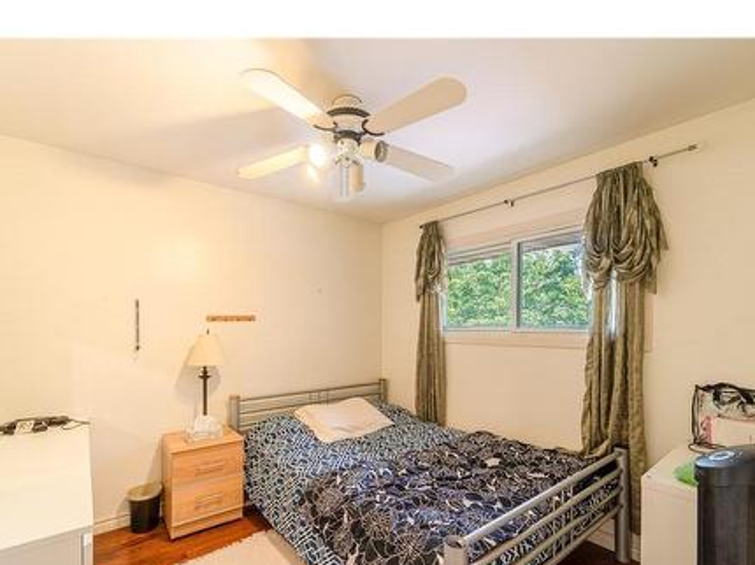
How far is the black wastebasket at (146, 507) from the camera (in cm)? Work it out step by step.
Endpoints: (144, 483), (144, 533)
Actual size ≈ 33.4 cm
Size in pixels = 533 − 483 = 50 px
Focal length ≈ 370 px
Distance = focal length × actual size / size in pixels = 370 × 33.4 / 50 = 247.2 cm
